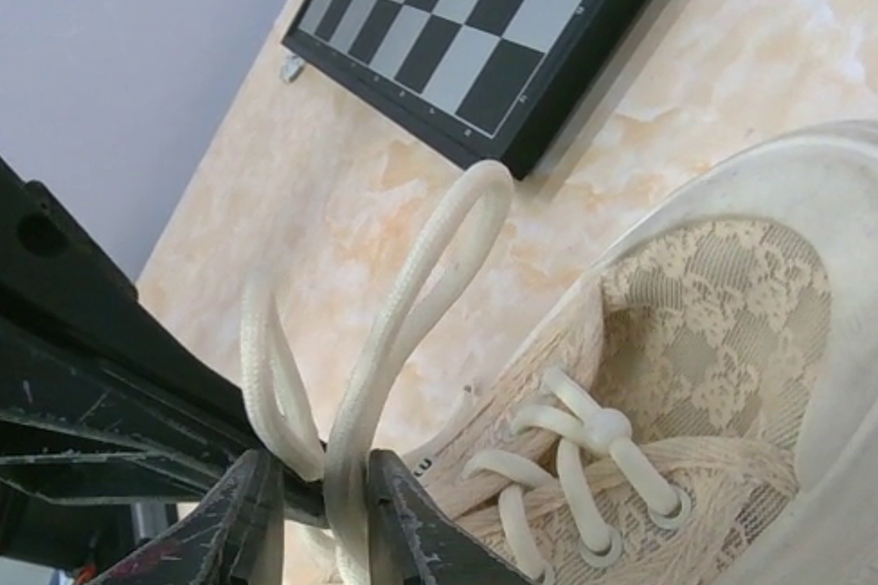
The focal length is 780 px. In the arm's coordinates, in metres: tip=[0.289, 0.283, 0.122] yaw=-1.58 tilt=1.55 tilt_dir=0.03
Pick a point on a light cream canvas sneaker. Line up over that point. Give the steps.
Light cream canvas sneaker: at (778, 405)
Spot straight below the gripper: (349, 476)
Gap right in the image ≈ 0.061 m
Gap up in the image ≈ 0.007 m
Image right, in the arm's axes = (cos(yaw), sin(yaw)) = (cos(-1.58), sin(-1.58)) = (-0.009, -1.000)
Image up, in the arm's axes = (-sin(yaw), cos(yaw)) = (1.000, -0.009)
Move = gap right * image right + gap up * image up = 0.061 * (-0.009, -1.000) + 0.007 * (1.000, -0.009) = (0.006, -0.061) m
New position = tip + move = (0.289, 0.283) + (0.006, -0.061) = (0.295, 0.222) m
Distance to move = sqrt(0.006^2 + (-0.061)^2) = 0.061 m
Lined up before the move (within 0.02 m)? 0.061 >= 0.02, so no
